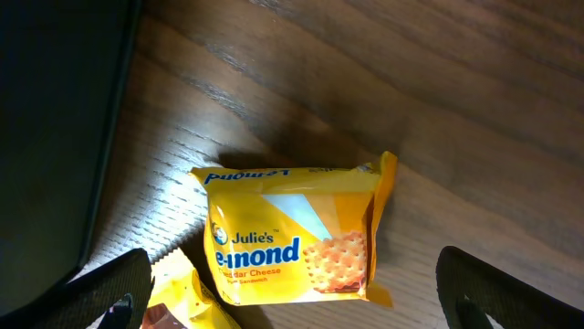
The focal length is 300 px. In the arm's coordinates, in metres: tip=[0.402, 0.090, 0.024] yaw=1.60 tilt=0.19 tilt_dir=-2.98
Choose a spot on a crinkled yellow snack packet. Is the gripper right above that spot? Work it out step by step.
Crinkled yellow snack packet: at (295, 216)
Going straight down, the gripper lands at: (289, 254)
Error right in the picture ≈ 0.001 m
Error up in the picture ≈ 0.014 m
Picture right, in the arm's axes = (cos(yaw), sin(yaw)) = (cos(1.60), sin(1.60)) = (-0.029, 1.000)
Picture up, in the arm's axes = (-sin(yaw), cos(yaw)) = (-1.000, -0.029)
Move = error right · picture right + error up · picture up = 0.001 · (-0.029, 1.000) + 0.014 · (-1.000, -0.029) = (-0.014, 0.001) m
Goal = tip + move = (0.402, 0.090) + (-0.014, 0.001) = (0.388, 0.091) m
Distance to move = √((-0.014)² + 0.001²) = 0.014 m
Lined up (within 0.02 m)? 0.014 < 0.02, so yes
